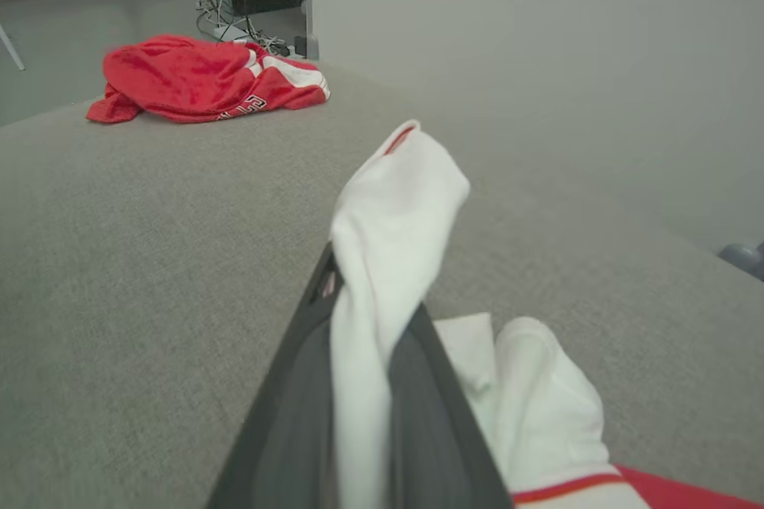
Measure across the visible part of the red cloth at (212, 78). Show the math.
Real size ≈ 21.1 cm
Edge pixels: (106, 78), (324, 78)
Size in the image = 324 − 106 = 218 px
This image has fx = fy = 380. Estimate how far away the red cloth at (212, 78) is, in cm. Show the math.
Depth = focal length × real size / size in the image = 380 × 21.1 / 218 = 36.8 cm
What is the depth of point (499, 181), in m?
0.312
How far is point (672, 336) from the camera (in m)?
0.204
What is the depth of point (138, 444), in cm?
15.4
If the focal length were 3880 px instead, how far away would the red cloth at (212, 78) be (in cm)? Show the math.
Depth = focal length × real size / size in the image = 3880 × 21.1 / 218 = 375.5 cm
